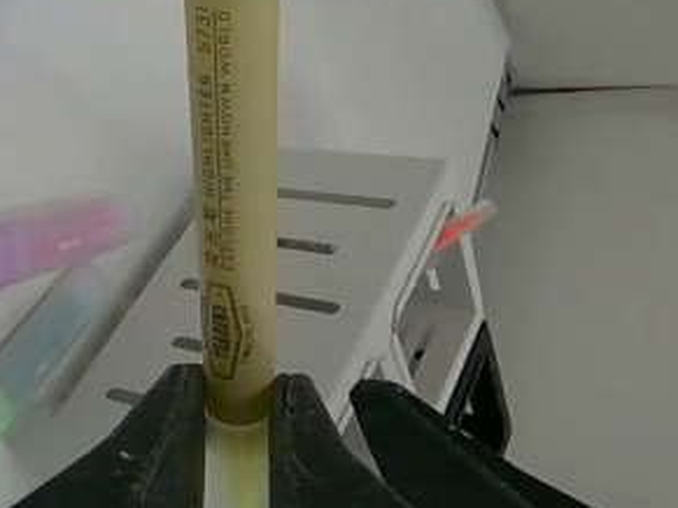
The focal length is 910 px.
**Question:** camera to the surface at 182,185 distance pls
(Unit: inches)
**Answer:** 17.8 inches

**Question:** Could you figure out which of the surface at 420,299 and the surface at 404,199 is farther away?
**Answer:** The surface at 420,299

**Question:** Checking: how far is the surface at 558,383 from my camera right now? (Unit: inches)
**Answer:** 34.2 inches

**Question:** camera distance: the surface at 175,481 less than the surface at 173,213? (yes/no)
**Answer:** Yes

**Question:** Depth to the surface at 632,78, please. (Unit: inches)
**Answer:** 35.6 inches

